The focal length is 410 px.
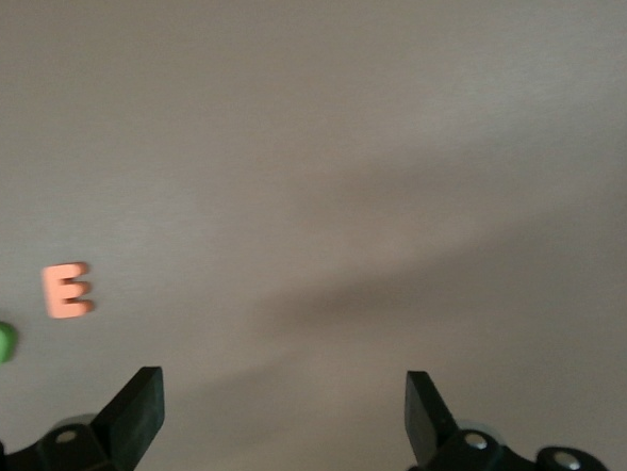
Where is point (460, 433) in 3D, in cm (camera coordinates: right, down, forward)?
(3.9, 5.2, 10.9)

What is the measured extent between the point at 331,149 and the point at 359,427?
17.2cm

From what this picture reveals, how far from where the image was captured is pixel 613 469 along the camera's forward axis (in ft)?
0.855

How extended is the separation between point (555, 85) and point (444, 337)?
16.5cm

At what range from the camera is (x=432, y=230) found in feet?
0.817

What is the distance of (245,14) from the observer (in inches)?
9.43

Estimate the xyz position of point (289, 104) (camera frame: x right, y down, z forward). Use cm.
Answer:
(-1.4, -7.7, 24.3)

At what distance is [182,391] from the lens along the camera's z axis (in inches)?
10.01

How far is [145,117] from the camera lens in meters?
0.243

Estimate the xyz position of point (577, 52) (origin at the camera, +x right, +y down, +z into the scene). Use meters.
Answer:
(0.156, -0.108, 0.243)

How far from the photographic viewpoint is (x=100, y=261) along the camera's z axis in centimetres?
24.8

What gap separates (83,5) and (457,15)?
219 millimetres

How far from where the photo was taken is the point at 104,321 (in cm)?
25.1

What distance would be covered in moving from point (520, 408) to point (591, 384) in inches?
1.85

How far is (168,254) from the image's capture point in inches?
9.78

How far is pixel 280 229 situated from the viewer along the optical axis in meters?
0.248

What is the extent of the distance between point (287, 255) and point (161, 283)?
0.079 metres

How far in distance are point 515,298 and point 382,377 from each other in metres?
0.095
